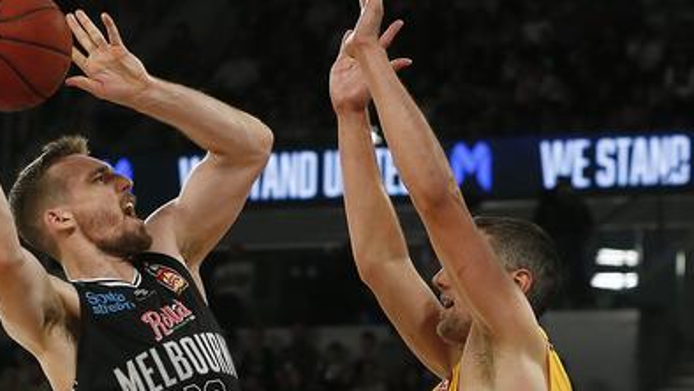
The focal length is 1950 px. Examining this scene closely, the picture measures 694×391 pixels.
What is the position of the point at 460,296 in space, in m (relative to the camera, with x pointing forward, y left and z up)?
(5.13, -0.30, -0.27)

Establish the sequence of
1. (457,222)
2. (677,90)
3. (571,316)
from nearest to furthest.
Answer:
(457,222) → (571,316) → (677,90)

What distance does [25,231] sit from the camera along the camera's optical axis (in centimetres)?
571

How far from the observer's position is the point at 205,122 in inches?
234

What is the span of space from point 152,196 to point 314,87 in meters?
3.03

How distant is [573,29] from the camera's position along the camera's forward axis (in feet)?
66.2

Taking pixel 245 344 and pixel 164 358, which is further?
pixel 245 344

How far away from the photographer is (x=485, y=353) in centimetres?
519

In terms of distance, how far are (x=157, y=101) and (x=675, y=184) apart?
11.3 meters

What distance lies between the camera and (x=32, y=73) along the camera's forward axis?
5.53 m

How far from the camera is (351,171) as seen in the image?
18.9 feet

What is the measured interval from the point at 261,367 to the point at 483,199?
2.84 m

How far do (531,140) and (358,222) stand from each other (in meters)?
12.1

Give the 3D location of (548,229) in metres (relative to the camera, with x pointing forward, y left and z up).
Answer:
(15.73, -1.62, -0.28)

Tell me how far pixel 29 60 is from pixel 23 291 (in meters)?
0.70

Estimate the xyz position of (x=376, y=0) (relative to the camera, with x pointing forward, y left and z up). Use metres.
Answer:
(5.26, -0.08, 0.52)

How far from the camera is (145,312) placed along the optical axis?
5.52 m

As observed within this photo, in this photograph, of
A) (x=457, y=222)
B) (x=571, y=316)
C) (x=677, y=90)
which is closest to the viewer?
(x=457, y=222)

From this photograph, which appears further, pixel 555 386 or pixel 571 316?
pixel 571 316

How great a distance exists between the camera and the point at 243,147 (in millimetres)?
6058

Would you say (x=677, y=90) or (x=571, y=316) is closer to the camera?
(x=571, y=316)

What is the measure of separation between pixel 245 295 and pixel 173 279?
1130cm

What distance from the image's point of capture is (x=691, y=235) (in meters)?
15.6
